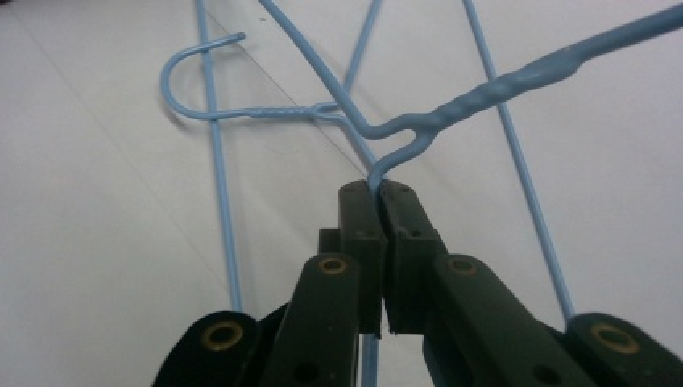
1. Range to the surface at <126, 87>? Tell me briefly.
The surface at <126, 87> sits 199 mm from the camera.
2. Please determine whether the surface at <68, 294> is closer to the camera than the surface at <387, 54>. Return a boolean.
True
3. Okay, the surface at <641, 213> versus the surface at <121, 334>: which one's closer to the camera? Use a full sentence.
Of the surface at <121, 334> and the surface at <641, 213>, the one nearer the lens is the surface at <121, 334>.
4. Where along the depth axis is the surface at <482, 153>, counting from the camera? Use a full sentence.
As far as I can tell, the surface at <482, 153> is 204 mm from the camera.
